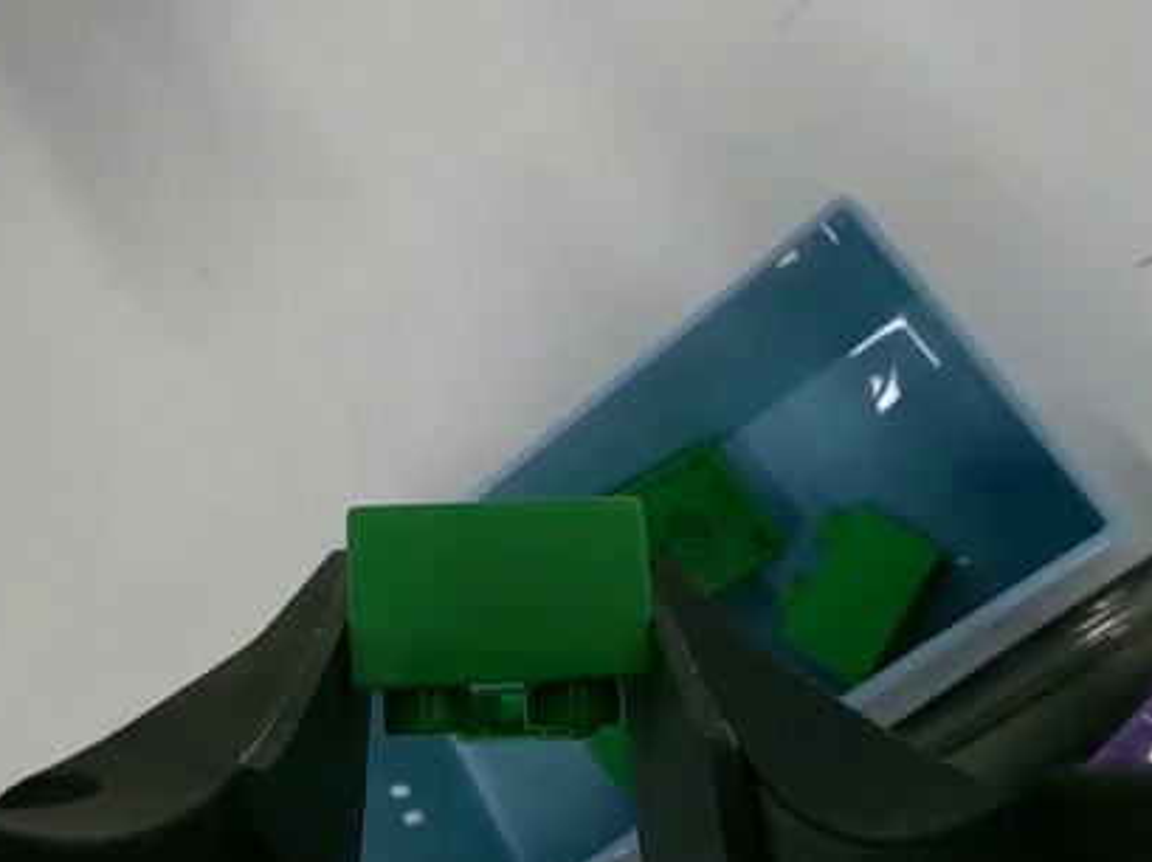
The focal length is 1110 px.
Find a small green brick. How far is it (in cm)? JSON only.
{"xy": [480, 592], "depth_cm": 11.8}
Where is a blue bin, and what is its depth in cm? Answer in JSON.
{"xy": [835, 381], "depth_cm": 25.9}
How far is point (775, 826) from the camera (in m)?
0.065
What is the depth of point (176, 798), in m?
0.070
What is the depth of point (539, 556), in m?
0.119
